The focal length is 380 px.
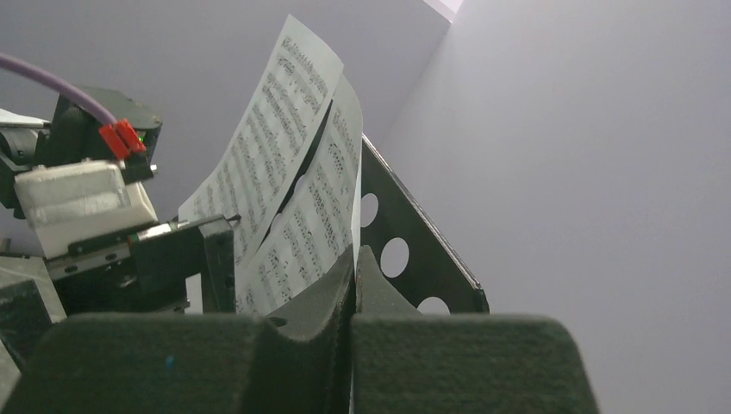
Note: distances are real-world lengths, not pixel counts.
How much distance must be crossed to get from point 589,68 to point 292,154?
51.8 centimetres

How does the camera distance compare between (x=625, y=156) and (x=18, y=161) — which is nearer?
(x=18, y=161)

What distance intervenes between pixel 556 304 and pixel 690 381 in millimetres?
166

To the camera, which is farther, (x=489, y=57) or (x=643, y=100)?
(x=489, y=57)

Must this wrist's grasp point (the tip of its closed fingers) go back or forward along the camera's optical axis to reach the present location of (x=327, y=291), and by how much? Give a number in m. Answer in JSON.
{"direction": "back", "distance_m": 0.056}

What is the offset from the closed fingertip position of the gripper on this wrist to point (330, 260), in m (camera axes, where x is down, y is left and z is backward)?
(0.017, 0.022, -0.097)

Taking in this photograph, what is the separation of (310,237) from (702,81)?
0.528 metres

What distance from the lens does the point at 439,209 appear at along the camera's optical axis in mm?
796

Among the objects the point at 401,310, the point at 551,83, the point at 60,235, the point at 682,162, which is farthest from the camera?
the point at 551,83

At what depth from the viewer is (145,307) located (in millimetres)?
274

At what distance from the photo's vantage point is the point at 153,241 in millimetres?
234

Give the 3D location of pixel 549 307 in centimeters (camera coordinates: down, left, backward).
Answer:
(15.1, -26.3, -55.2)

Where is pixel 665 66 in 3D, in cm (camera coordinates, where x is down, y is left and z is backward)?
(-18.8, -39.8, -50.2)

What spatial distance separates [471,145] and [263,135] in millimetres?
481

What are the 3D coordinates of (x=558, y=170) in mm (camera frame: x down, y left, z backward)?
(-56, -296, -593)

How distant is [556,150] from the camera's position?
1.985ft

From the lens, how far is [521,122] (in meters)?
0.676

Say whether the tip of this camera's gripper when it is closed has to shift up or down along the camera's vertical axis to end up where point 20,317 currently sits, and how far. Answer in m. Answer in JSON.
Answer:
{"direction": "down", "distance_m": 0.040}

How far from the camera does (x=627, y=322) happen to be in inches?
18.34

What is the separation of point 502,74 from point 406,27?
286mm

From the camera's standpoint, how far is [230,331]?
32 millimetres

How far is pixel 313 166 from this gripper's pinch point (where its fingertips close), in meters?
0.159

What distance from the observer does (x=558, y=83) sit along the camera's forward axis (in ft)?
2.073

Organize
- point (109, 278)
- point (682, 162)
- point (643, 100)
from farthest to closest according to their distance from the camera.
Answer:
1. point (643, 100)
2. point (682, 162)
3. point (109, 278)

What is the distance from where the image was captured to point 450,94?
85.6 cm

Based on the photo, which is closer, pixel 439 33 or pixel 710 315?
pixel 710 315

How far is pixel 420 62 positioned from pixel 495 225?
503mm
